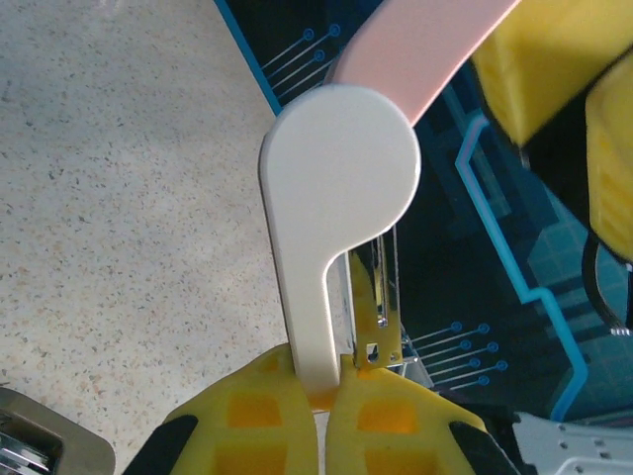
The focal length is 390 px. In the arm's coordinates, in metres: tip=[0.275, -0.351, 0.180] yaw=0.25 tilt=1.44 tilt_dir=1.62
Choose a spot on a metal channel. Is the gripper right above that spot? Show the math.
Metal channel: pixel (381, 312)
Spot straight below the gripper: (321, 378)
Offset right in the picture: about -0.010 m (as if seen from straight overhead; perspective puts the point's pixel right of the landing spot)
Offset up in the picture: about 0.004 m
Picture right, in the arm's axes = (cos(yaw), sin(yaw)) = (cos(0.25), sin(0.25)) = (0.969, 0.247)
Picture up, in the arm's axes = (-sin(yaw), cos(yaw)) = (-0.247, 0.969)
Move = offset right * picture right + offset up * picture up = -0.010 * (0.969, 0.247) + 0.004 * (-0.247, 0.969) = (-0.011, 0.001) m
New position = tip + move = (0.275, -0.351) + (-0.011, 0.001) = (0.264, -0.350) m
Length of the move = sqrt((-0.011)^2 + 0.001^2) = 0.011 m
Lined up (within 0.02 m)? 0.011 < 0.02, so yes
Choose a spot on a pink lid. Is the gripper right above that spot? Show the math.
Pink lid: pixel (415, 50)
Spot straight below the gripper: (321, 378)
Offset right in the picture: about -0.049 m (as if seen from straight overhead; perspective puts the point's pixel right of the landing spot)
Offset up in the picture: about 0.017 m
Picture right, in the arm's axes = (cos(yaw), sin(yaw)) = (cos(0.25), sin(0.25)) = (0.969, 0.247)
Picture up, in the arm's axes = (-sin(yaw), cos(yaw)) = (-0.247, 0.969)
Move = offset right * picture right + offset up * picture up = -0.049 * (0.969, 0.247) + 0.017 * (-0.247, 0.969) = (-0.052, 0.004) m
New position = tip + move = (0.275, -0.351) + (-0.052, 0.004) = (0.223, -0.347) m
Length of the move = sqrt((-0.052)^2 + 0.004^2) = 0.052 m
Lined up (within 0.02 m)? 0.052 >= 0.02, so no
